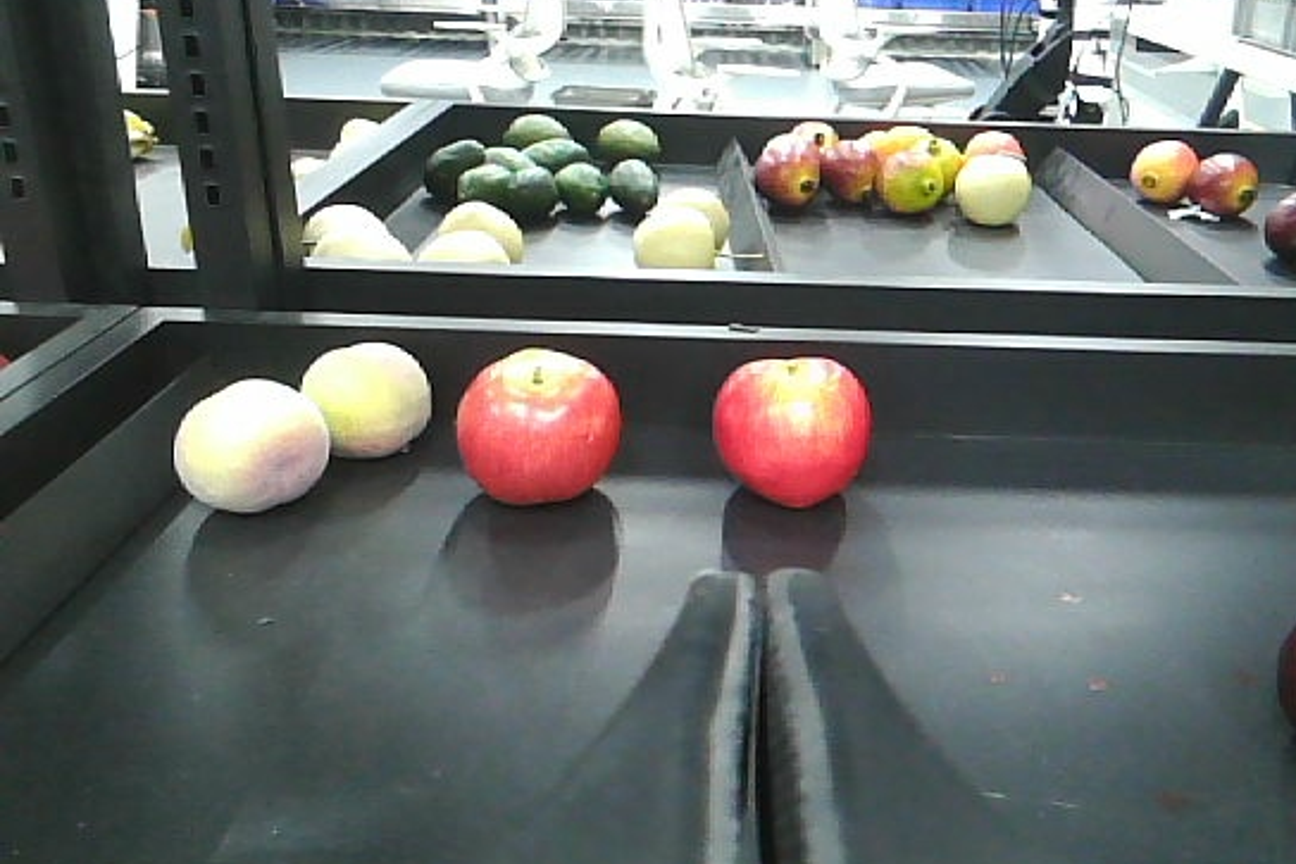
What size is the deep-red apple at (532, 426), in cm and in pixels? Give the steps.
Physical size: about 9.7 cm
Edges: (456, 426), (620, 426)
Size in pixels = 620 - 456 = 164 px
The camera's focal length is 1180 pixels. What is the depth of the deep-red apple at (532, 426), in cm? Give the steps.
Depth = focal length * physical size / size in pixels = 1180 * 9.7 / 164 = 69.8 cm
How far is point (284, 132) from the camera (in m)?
0.865
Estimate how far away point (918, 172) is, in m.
1.347
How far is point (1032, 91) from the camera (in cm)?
235.0
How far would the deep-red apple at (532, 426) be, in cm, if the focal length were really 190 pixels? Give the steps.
Depth = focal length * physical size / size in pixels = 190 * 9.7 / 164 = 11.2 cm
